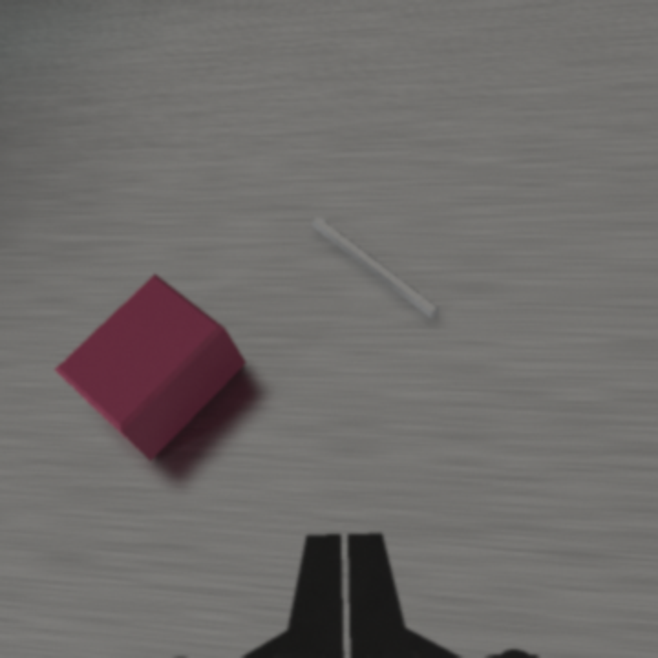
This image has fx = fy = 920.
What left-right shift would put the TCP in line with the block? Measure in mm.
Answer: 59 millimetres to the left.
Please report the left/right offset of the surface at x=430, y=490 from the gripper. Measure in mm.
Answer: 28 millimetres to the right.
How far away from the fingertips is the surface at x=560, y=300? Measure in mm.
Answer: 180 millimetres.
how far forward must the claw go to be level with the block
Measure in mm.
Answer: 145 millimetres.
